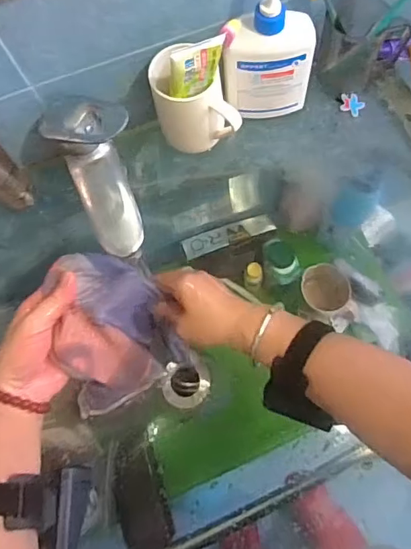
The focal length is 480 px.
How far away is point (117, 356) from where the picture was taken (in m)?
0.502

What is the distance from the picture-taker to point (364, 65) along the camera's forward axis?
1.747 ft

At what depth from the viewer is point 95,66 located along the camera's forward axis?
1.451 feet

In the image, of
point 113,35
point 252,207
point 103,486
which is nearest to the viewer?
point 113,35

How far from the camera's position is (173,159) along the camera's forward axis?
0.556 m

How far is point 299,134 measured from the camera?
0.556 meters

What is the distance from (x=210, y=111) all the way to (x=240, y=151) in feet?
0.316

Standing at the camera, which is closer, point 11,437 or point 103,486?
point 11,437

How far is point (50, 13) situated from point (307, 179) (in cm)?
33.1

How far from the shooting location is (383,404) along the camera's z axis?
388mm

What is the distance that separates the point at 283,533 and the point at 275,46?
0.456m

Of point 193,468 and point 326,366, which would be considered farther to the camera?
point 193,468

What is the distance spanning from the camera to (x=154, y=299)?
1.822ft

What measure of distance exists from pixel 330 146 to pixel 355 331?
0.361 m

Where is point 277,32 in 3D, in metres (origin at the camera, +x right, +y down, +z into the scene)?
(0.072, -0.239, 0.432)

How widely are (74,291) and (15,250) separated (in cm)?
14.0

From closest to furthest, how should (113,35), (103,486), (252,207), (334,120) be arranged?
(113,35), (334,120), (103,486), (252,207)

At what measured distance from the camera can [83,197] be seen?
466mm

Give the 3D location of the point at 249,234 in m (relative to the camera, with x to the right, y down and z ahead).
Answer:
(0.081, -0.080, 0.878)

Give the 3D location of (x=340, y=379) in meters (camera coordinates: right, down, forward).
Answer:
(0.111, 0.079, 0.419)

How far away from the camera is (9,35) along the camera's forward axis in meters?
0.379

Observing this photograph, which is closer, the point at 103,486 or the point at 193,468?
the point at 103,486

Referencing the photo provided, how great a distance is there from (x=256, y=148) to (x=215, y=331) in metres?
0.215
